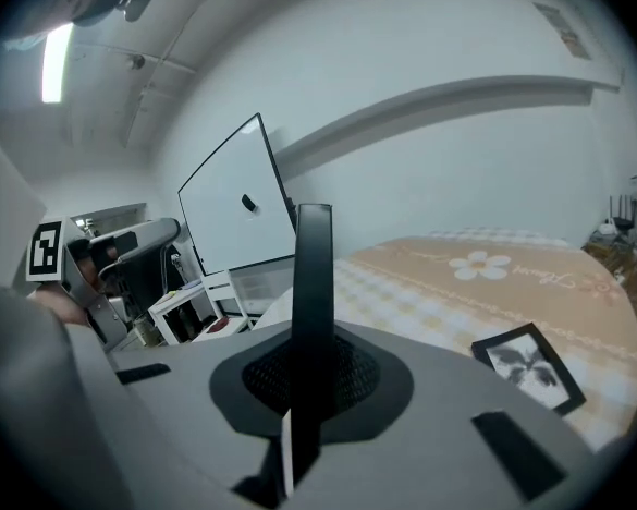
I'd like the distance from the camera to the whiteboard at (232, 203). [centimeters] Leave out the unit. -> 96.0
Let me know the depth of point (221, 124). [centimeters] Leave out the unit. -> 94.9
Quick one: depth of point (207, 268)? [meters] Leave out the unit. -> 1.330
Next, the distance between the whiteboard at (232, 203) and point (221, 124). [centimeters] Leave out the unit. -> 70.2
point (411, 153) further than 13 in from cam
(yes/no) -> yes
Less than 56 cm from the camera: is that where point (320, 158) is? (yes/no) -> no
